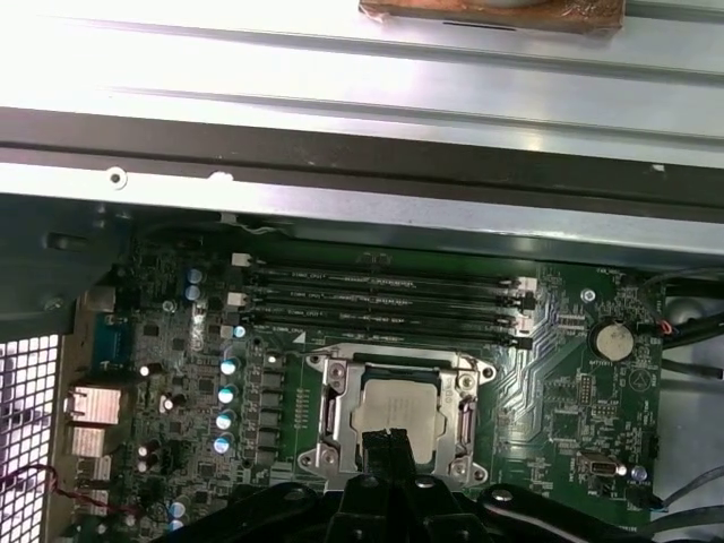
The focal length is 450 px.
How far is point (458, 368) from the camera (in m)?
0.24
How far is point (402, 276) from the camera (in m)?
0.24
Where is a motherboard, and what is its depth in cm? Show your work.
Location: (250, 353)
Edge pixels: (77, 388), (658, 378)
Apparent size = sqrt((658 - 77)^2 + (388 - 378)^2) = 581 px
Actual size: about 30.2 cm
Distance from the camera = focal length * actual size / apparent size = 450 * 30.2 / 581 = 23.4 cm
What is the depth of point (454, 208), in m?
0.10
